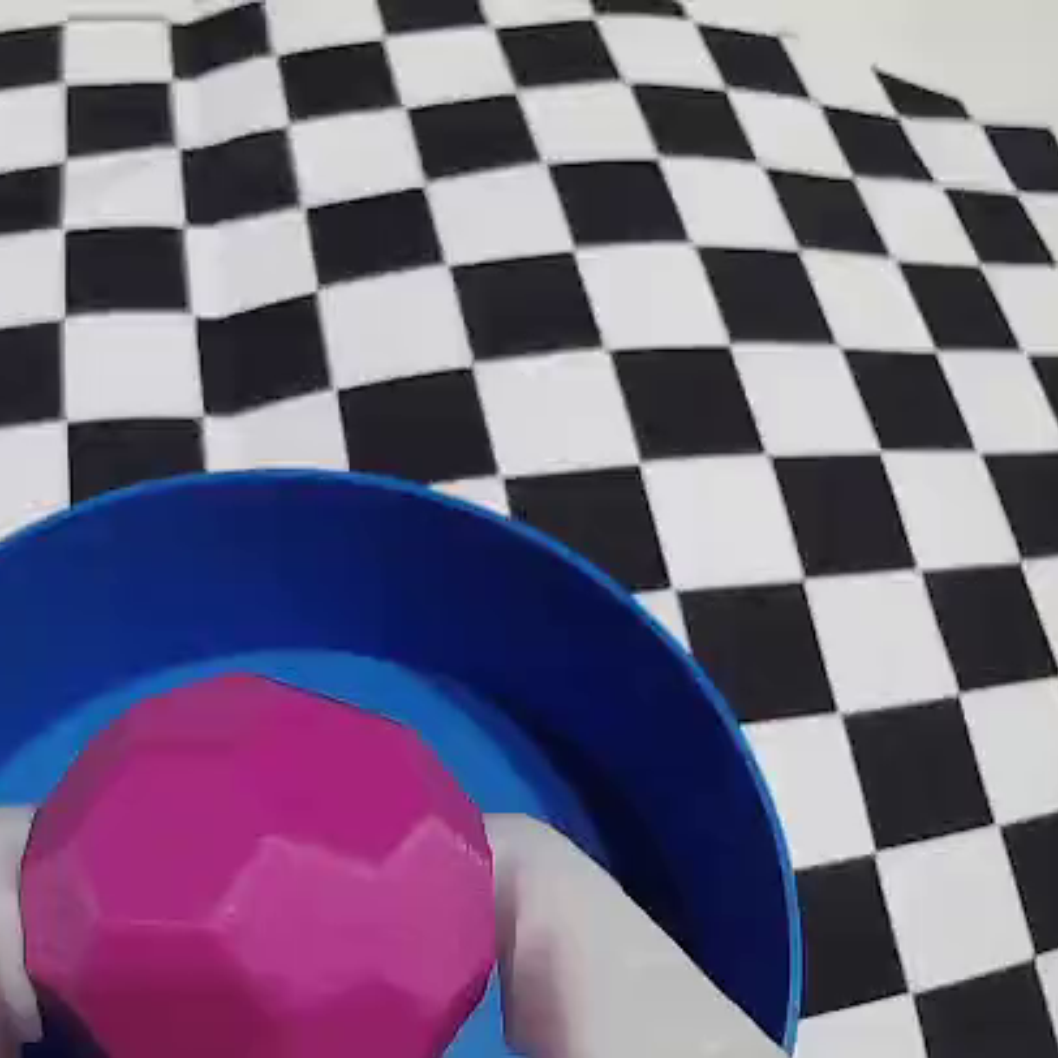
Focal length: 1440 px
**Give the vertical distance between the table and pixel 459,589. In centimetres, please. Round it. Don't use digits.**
three centimetres

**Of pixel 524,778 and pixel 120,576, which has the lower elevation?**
pixel 524,778

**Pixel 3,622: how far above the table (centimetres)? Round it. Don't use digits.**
three centimetres

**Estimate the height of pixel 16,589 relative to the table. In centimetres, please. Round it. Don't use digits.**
three centimetres

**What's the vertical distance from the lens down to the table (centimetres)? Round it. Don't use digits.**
sixteen centimetres

